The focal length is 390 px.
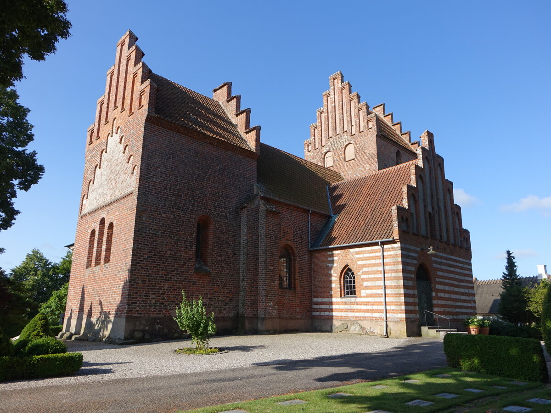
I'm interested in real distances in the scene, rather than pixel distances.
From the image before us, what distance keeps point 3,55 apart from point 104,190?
1055cm

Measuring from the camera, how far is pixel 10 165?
68.4 feet

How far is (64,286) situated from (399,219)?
27517 mm

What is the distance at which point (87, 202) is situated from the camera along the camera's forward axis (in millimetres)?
21297

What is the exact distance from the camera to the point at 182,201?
706 inches

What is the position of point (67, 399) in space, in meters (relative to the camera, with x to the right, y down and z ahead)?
(-3.55, 3.29, 6.75)

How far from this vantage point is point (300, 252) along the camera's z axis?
2173cm

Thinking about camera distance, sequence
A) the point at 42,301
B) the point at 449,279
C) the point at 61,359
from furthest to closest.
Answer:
1. the point at 42,301
2. the point at 449,279
3. the point at 61,359

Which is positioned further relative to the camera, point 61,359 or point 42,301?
point 42,301

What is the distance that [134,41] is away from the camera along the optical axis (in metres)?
20.6

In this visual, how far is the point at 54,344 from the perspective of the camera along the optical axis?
927cm

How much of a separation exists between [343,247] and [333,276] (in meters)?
1.70

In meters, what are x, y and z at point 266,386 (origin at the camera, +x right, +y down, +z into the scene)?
(-0.18, 3.49, 7.67)

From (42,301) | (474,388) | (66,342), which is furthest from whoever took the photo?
(42,301)

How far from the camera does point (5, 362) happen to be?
27.4ft

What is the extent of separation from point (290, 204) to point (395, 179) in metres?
6.31

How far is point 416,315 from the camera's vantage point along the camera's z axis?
18.8 meters

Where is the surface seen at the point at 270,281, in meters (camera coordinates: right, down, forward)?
(-0.26, 3.67, 19.28)

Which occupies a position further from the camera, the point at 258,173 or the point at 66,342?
the point at 258,173

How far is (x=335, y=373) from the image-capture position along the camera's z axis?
903 cm

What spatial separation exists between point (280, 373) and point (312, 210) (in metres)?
14.5

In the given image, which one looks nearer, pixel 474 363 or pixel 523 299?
pixel 474 363

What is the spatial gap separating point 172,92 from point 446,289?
1823 cm
